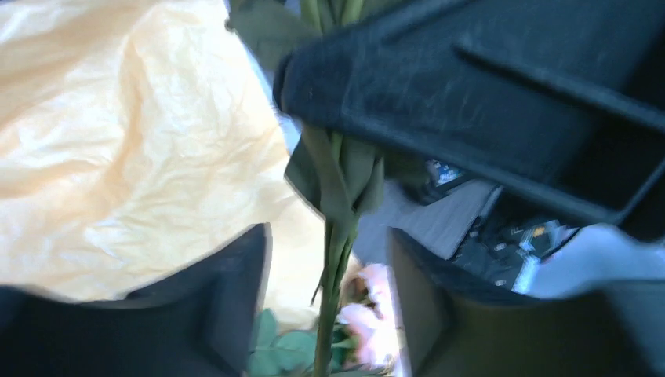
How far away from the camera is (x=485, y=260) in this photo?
0.505 meters

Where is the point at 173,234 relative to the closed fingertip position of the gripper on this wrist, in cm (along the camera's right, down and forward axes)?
(-15.4, 2.6, 18.5)

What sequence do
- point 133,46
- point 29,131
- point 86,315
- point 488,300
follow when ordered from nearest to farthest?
point 86,315 → point 488,300 → point 29,131 → point 133,46

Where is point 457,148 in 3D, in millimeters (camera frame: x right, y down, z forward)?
(29, -9, 78)

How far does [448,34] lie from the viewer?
0.067 m

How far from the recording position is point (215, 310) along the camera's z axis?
8.3cm

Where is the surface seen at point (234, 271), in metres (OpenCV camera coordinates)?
(-0.028, 0.024, 0.099)

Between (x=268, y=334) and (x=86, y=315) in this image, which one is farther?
(x=268, y=334)

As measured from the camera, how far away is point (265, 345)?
1.039ft

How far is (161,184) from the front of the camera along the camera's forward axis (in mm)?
322

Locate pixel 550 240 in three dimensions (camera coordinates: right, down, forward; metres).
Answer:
(0.369, 0.087, 0.567)

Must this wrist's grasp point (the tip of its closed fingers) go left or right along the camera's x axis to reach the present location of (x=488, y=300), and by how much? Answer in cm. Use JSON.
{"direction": "right", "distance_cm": 3.4}

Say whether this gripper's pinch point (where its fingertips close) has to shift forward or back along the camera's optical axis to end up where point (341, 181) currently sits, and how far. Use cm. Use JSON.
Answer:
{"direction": "back", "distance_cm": 4.7}

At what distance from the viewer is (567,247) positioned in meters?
0.590

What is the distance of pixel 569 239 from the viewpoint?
1.966 ft

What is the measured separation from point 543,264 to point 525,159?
573 millimetres

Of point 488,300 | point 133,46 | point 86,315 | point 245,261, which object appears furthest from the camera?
point 133,46

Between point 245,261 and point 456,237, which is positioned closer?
point 245,261

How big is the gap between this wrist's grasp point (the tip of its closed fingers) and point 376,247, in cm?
30.2

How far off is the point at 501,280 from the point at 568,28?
0.510 meters

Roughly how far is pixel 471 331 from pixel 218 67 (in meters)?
0.359

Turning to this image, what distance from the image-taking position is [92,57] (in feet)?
0.968

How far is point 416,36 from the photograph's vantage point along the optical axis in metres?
0.067

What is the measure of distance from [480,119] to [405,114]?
18mm

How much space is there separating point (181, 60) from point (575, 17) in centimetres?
34.1

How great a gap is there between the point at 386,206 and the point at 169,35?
321mm
